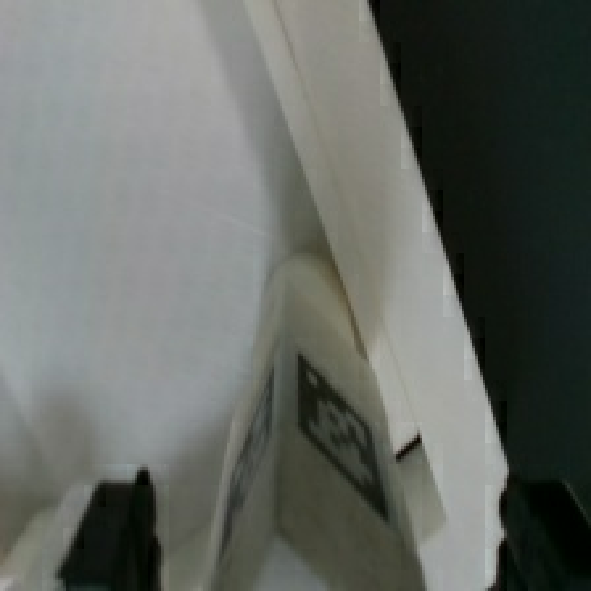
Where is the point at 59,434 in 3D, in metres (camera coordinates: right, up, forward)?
(-0.092, -0.031, 0.161)

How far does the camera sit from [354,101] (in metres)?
0.112

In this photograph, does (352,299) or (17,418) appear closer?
(352,299)

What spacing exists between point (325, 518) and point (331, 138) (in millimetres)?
65

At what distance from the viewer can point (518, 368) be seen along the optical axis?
151 millimetres

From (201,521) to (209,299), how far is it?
0.170ft

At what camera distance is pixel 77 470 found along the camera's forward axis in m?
0.163

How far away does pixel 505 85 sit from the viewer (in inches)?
5.34

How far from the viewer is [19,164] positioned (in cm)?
14.4

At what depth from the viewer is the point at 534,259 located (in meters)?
0.145

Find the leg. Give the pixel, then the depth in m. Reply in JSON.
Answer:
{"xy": [312, 397], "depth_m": 0.088}

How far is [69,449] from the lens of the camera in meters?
0.162

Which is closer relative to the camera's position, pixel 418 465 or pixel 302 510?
pixel 302 510

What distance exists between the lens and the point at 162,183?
14.4 cm

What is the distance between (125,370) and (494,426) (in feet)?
0.418

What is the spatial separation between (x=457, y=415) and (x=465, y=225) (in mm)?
39

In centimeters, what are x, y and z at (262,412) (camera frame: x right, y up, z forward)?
(-0.8, -1.5, 8.8)

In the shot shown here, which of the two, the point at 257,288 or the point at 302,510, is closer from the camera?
the point at 302,510
